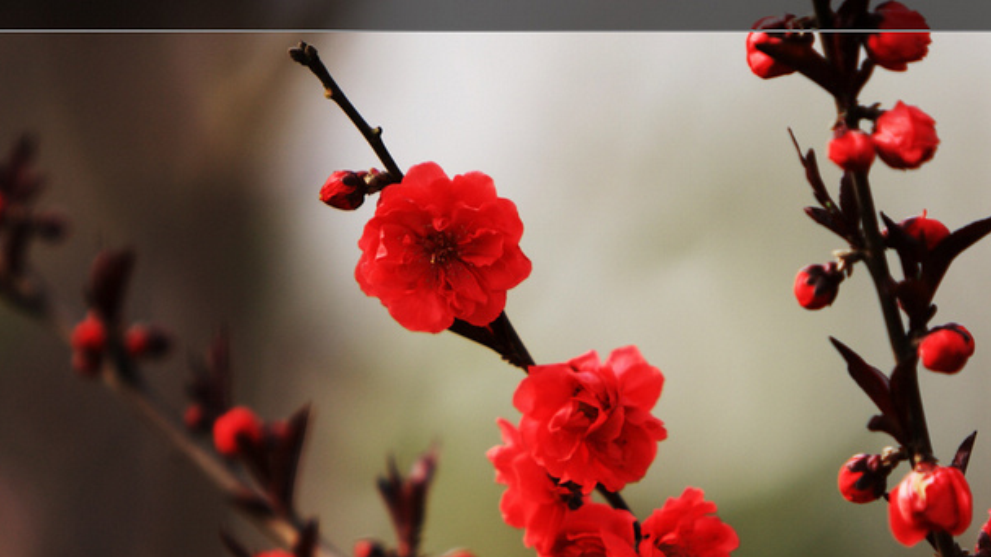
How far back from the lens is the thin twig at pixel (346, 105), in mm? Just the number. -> 221
